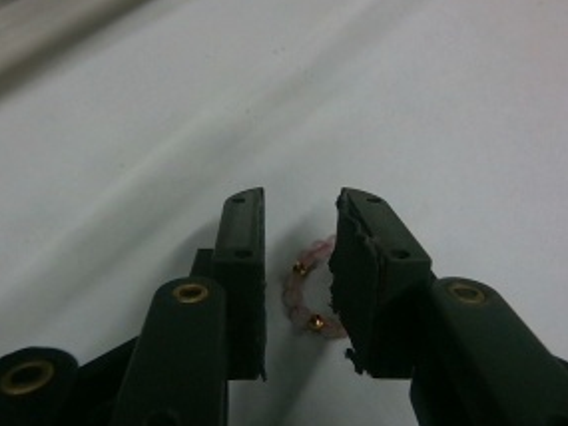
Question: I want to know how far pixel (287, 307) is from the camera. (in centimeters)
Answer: 10.9 centimeters.

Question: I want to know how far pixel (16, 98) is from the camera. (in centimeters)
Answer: 13.2 centimeters.

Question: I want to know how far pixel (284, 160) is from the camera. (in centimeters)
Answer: 12.9 centimeters.

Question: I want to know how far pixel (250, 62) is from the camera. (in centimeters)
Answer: 14.6 centimeters.

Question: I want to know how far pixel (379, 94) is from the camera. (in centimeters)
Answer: 14.4 centimeters.

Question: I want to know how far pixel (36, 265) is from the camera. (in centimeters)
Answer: 10.9 centimeters.

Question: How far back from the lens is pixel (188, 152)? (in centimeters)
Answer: 12.8 centimeters.

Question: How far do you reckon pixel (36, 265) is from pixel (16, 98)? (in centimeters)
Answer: 5.9 centimeters.

